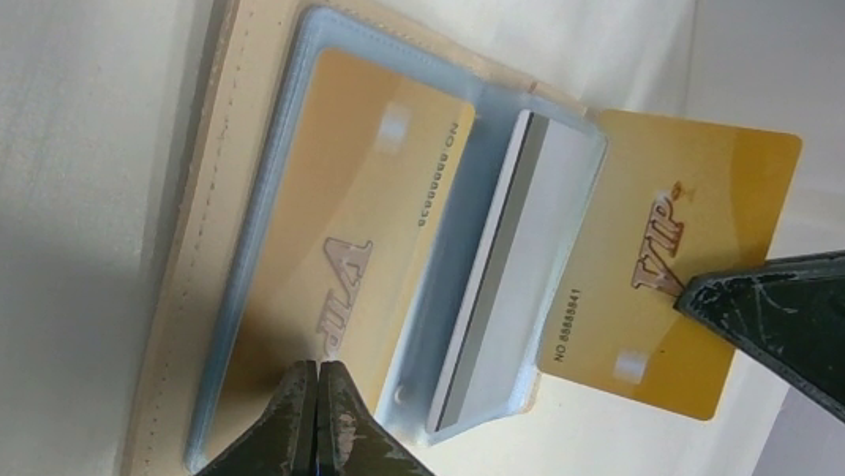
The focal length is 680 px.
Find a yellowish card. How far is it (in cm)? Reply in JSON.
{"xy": [694, 176], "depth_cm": 19.5}
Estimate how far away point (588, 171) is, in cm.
20.3
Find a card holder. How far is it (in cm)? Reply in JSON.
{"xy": [294, 18], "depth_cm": 11.9}
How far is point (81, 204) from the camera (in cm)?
11.1
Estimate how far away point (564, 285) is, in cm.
21.5
